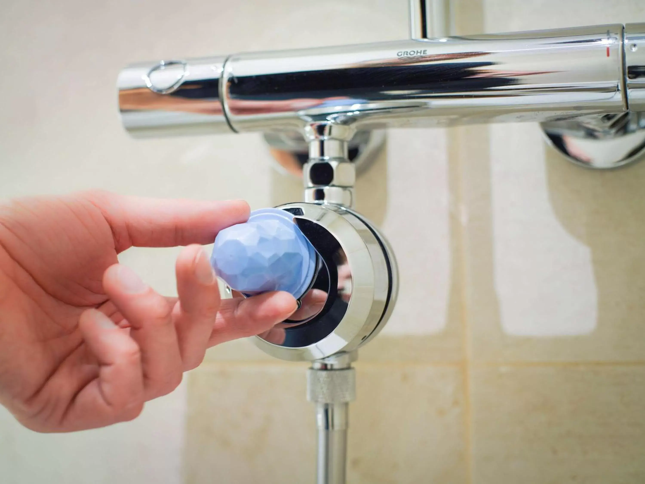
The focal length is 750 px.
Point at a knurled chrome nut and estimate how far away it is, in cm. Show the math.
Pixel: (331, 386)
Opposite edges: (307, 386), (355, 385)
Size in pixels = √((355 - 307)² + (386 - 385)²) = 48 px
Physical size ≈ 2.4 cm
Distance = focal length × physical size / size in pixels = 750 × 2.4 / 48 = 37.5 cm
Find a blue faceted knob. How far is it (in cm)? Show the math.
Pixel: (266, 255)
Opposite edges: (213, 248), (316, 260)
Size in pixels = √((316 - 213)² + (260 - 248)²) = 104 px
Physical size ≈ 4.3 cm
Distance = focal length × physical size / size in pixels = 750 × 4.3 / 104 = 31.0 cm
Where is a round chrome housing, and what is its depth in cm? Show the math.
Pixel: (337, 286)
Opposite edges: (313, 360), (359, 215)
Size in pixels = √((359 - 313)² + (360 - 215)²) = 152 px
Physical size ≈ 6.8 cm
Distance = focal length × physical size / size in pixels = 750 × 6.8 / 152 = 33.6 cm
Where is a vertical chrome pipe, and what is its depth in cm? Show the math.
Pixel: (329, 164)
Opposite edges: (327, 122), (331, 202)
Size in pixels = √((331 - 327)² + (202 - 122)²) = 80 px
Physical size ≈ 4.0 cm
Distance = focal length × physical size / size in pixels = 750 × 4.0 / 80 = 37.5 cm
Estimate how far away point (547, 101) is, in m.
0.35
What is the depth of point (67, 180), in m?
0.49
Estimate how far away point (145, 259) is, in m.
0.48
